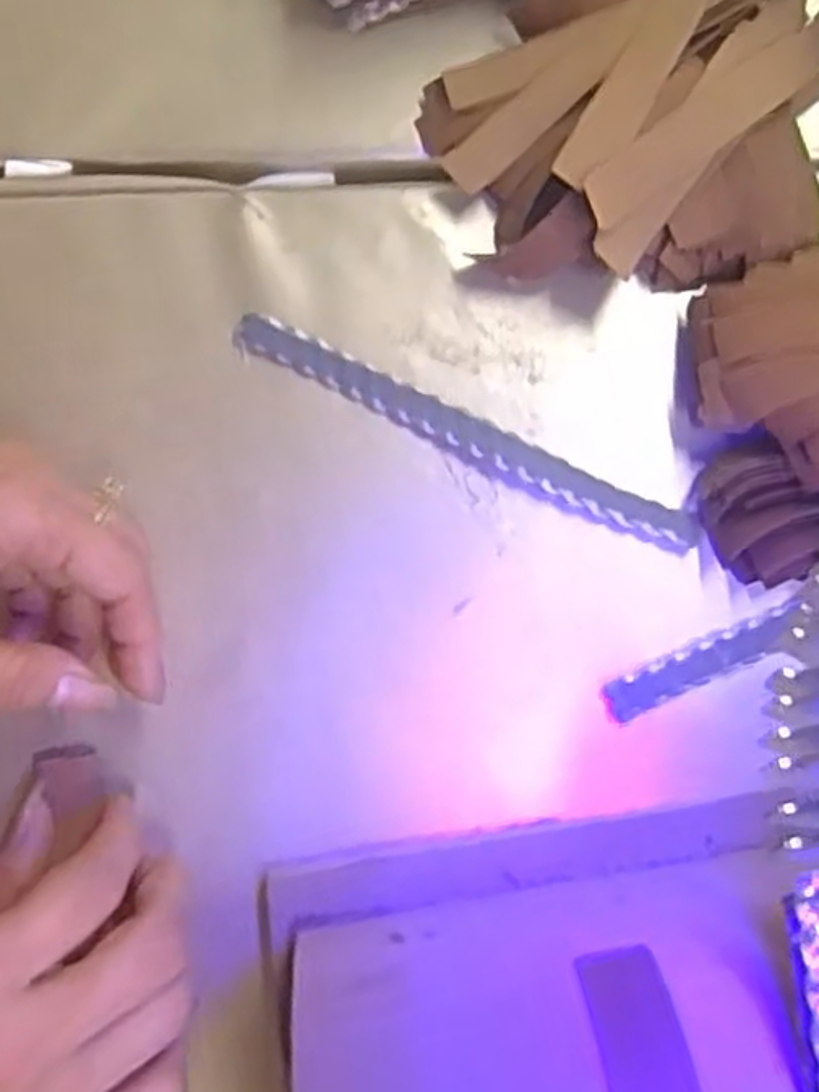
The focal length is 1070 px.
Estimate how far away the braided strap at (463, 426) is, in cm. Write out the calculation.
Opposite edges: (237, 329), (696, 544)
Physical span ≈ 17.4 cm
Span in the image = √((696 − 237)² + (544 − 329)²) = 507 px
Distance = focal length × physical span ÷ span in the image = 1070 × 17.4 ÷ 507 = 36.7 cm
